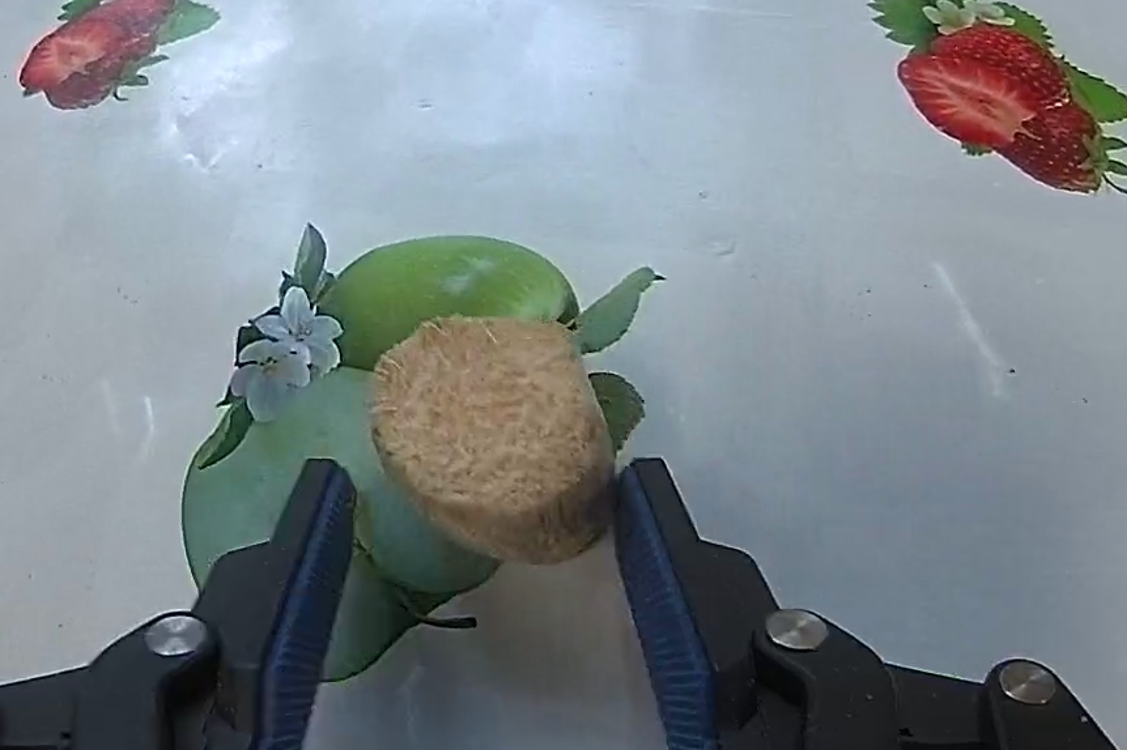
the bigger tan chunk at (494, 457) width across ... 1.3 inches
the bigger tan chunk at (494, 457) distance to camera ... 4.2 inches
